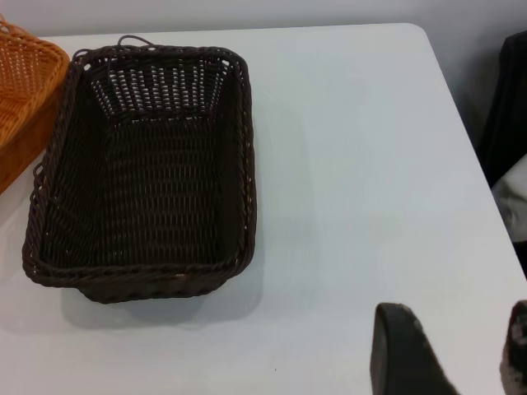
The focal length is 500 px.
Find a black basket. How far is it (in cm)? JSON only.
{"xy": [143, 168], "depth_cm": 57.9}
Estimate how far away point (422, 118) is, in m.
0.625
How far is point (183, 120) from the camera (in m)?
0.620
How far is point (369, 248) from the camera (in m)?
0.527
